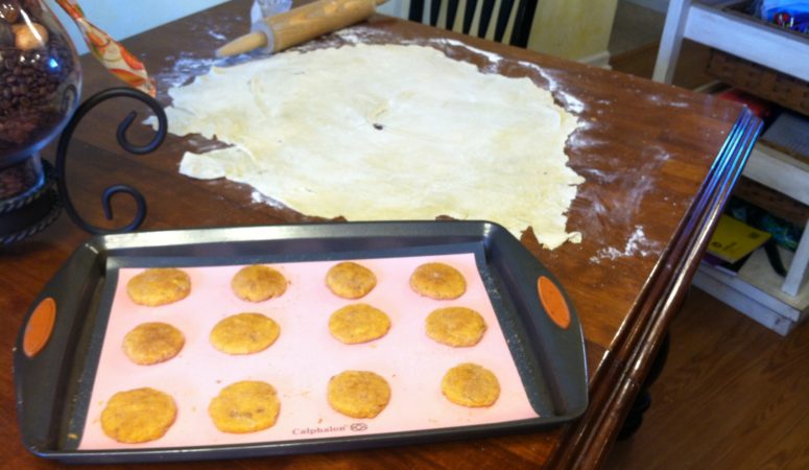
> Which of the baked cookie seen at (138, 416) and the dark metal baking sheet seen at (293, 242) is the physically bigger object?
The dark metal baking sheet
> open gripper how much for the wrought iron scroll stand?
10.0 cm
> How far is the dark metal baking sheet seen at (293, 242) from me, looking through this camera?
110.3 cm
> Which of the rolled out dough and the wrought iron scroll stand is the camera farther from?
The rolled out dough
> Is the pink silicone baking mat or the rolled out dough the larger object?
The rolled out dough
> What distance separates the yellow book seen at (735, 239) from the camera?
213.3 cm
